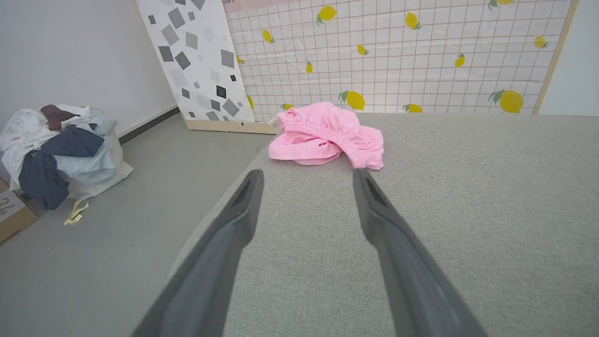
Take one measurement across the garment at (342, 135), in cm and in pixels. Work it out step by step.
Real span ≈ 18.6 cm
Endpoints: (283, 131), (383, 138)
Span in the image = √((383 − 283)² + (138 − 131)²) = 100 px
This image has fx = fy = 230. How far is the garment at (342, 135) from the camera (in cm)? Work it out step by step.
Depth = focal length × real span / span in the image = 230 × 18.6 / 100 = 42.8 cm
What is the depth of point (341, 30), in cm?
91.6
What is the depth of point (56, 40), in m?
1.196
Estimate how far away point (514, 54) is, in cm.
76.6
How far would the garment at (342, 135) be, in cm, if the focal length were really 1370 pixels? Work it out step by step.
Depth = focal length × real span / span in the image = 1370 × 18.6 / 100 = 254.8 cm
